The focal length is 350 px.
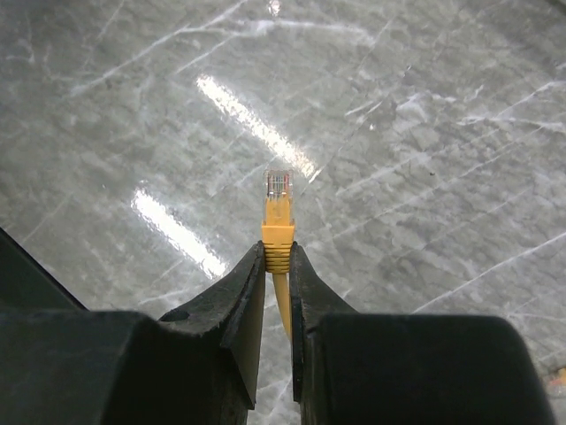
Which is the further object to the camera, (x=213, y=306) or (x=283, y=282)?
(x=283, y=282)

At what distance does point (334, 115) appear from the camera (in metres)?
0.274

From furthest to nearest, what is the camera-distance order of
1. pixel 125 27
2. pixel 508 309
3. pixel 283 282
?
pixel 125 27, pixel 508 309, pixel 283 282

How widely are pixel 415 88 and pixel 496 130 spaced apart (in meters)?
0.071

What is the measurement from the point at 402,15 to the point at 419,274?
0.206 metres

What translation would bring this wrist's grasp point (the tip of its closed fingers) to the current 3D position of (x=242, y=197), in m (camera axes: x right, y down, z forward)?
(-0.031, -0.029, 0.123)

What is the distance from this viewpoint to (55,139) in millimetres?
281

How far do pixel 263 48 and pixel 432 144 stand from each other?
15.5cm

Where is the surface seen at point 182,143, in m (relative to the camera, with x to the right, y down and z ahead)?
(-0.085, -0.053, 0.277)

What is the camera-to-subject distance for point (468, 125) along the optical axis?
270 mm

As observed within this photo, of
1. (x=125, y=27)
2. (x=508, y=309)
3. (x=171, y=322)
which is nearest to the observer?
(x=171, y=322)

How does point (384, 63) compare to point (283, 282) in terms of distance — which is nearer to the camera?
point (283, 282)

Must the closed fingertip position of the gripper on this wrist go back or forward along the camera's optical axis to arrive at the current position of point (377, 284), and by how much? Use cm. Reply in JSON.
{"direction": "forward", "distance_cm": 11.5}

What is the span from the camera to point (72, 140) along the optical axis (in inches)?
11.05

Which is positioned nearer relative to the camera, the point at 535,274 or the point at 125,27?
the point at 535,274

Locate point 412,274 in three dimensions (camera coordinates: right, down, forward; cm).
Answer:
(9.3, 4.9, 26.3)

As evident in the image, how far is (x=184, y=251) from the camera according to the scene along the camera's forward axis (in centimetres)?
27.1

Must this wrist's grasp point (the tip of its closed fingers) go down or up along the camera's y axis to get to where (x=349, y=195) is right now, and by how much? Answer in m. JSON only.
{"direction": "up", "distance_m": 0.030}

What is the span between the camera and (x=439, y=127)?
270 millimetres

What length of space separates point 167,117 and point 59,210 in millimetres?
115

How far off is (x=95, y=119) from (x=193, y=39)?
0.338 feet

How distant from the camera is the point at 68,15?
28.8 centimetres

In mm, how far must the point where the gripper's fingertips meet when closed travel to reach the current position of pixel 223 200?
134

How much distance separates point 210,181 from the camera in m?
0.274

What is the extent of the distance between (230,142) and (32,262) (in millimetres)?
184

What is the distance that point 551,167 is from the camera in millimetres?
265

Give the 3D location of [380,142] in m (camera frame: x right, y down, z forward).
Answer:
(0.071, -0.053, 0.271)
